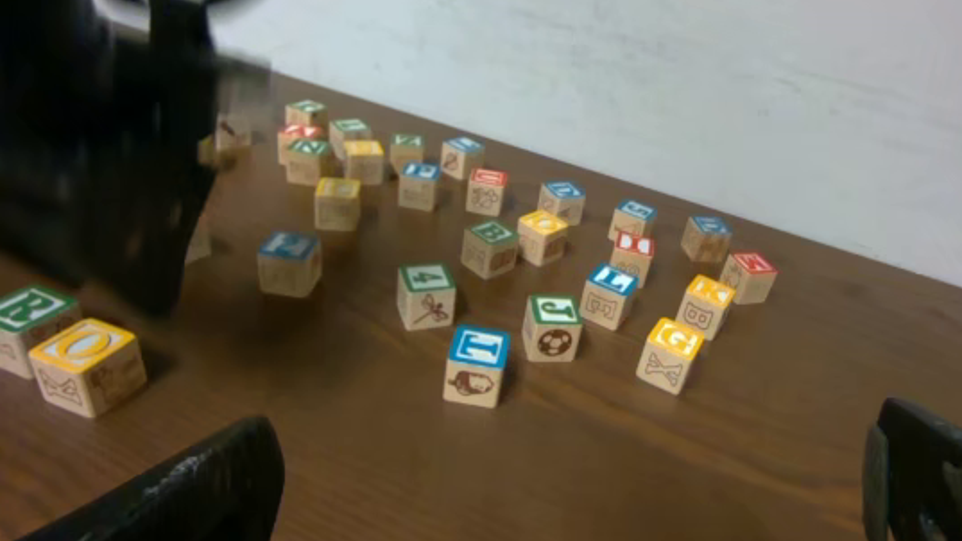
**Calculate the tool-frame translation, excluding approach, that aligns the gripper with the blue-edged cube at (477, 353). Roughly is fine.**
5 cm to the left; 11 cm down

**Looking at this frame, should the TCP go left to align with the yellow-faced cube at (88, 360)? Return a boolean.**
true

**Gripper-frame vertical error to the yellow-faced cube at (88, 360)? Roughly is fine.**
8 cm down

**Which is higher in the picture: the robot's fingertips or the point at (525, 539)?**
the robot's fingertips

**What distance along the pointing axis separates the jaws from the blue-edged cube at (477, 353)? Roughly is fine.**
19 cm

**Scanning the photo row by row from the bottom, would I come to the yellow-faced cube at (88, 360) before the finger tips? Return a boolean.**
false

